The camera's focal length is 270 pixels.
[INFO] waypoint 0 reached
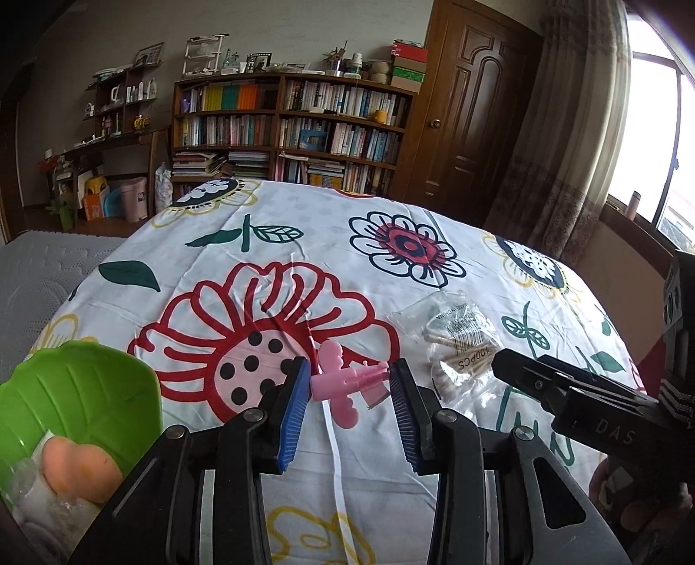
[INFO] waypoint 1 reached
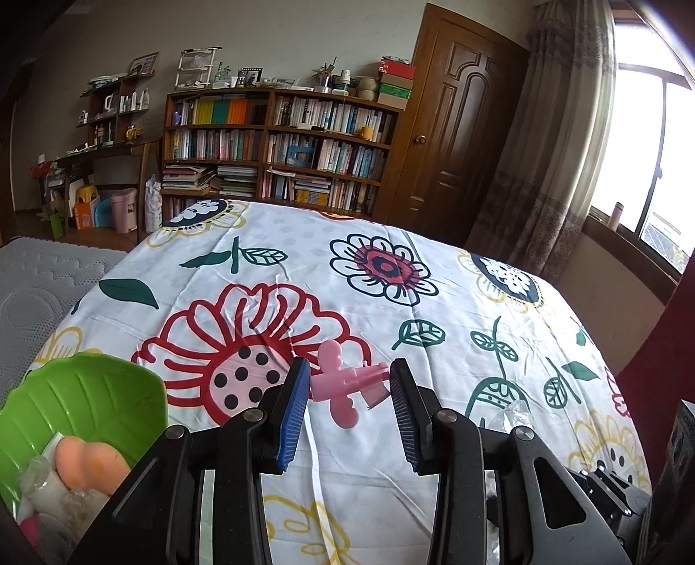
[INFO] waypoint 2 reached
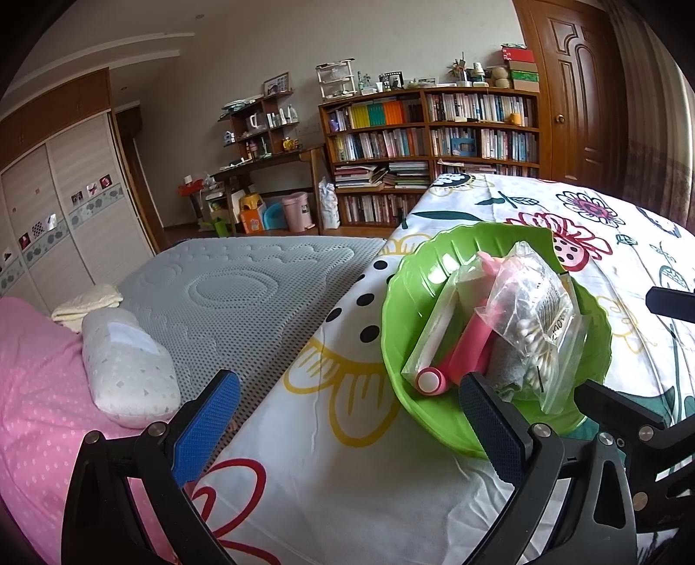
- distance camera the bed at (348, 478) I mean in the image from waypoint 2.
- 13.0 centimetres.
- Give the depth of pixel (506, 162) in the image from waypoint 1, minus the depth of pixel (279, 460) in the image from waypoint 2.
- 129.9 centimetres.
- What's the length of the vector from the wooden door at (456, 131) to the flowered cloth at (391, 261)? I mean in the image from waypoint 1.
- 179.8 centimetres.
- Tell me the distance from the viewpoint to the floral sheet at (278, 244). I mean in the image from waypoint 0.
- 27.6 centimetres.
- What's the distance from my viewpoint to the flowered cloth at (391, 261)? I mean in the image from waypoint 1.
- 37.5 centimetres.
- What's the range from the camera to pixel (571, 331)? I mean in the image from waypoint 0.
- 26.4 centimetres.
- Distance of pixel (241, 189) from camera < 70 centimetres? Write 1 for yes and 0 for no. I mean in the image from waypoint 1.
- 0
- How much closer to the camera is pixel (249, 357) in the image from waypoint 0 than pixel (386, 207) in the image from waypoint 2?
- 187.2 centimetres.
